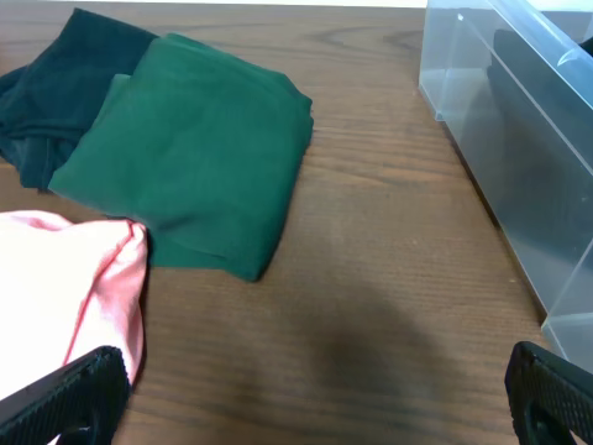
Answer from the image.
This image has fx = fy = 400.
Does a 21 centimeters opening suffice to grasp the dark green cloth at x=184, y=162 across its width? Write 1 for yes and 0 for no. 1
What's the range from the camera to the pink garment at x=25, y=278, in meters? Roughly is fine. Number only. 0.20
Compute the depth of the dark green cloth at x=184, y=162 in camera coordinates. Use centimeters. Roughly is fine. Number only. 24
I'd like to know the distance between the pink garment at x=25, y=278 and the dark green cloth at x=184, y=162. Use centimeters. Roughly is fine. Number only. 10
